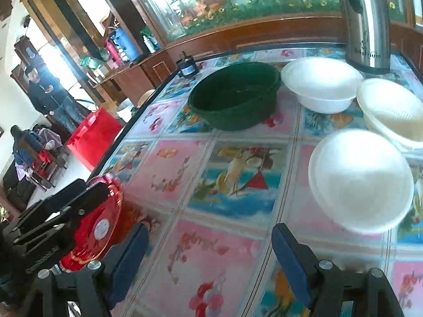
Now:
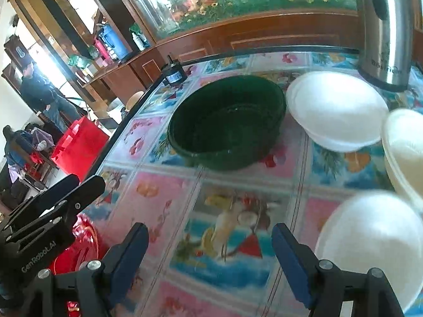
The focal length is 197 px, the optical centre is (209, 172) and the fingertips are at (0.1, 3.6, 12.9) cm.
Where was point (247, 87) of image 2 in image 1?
[252, 71]
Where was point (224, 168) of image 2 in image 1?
[233, 129]
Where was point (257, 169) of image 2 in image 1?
[260, 128]
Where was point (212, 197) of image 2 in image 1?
[224, 150]
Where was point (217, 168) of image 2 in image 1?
[228, 129]
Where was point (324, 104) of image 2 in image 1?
[312, 80]
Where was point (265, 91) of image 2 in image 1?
[265, 72]
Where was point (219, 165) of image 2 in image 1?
[230, 127]
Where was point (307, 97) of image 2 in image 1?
[299, 75]
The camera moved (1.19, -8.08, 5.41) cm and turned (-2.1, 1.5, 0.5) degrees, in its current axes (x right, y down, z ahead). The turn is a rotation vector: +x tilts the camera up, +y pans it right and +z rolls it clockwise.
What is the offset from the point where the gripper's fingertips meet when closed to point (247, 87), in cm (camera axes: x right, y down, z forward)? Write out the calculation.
Same point in image 1: (252, 71)
Lens distortion: too large to triangulate
Estimated depth ≈ 30.0 cm
Right of the camera ≈ 6.3 cm
Down from the camera ≈ -14.1 cm
Offset = (right, down, depth) − fingertips = (6.3, -14.1, 30.0) − (0.1, 3.6, 12.9) = (6.2, -17.7, 17.1) cm
Between the fingers? no
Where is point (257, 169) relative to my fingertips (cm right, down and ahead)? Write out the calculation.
Same point in image 1: (260, 128)
Lens distortion: small
Without the rotation = (260, 128) rotated by (2.1, -1.5, -0.5) degrees = (255, 120)
Shift in y = 120 − 169 = -49 px
Pixels from centre = 120 − 172 = -52 px
Depth = (focal length × move down − pixels from centre × move ahead) / shift = (197 × (-8.08) − (-52) × 5.41) / (-49) = (-1591.76 − (-281.32)) / (-49) = -1310.44 / (-49) = 26.7 cm
Right of the camera = (x − centre x) × depth / focal length = (257 − 209) × 26.7 / 197 = 6.5 cm
Down from the camera = (y − centre y) × depth / focal length = (169 − 172) × 26.7 / 197 = -0.4 cm
Offset = (right, down, depth) − fingertips = (6.5, -0.4, 26.7) − (0.1, 3.6, 12.9) = (6.4, -4.0, 13.8) cm
Between the fingers? no
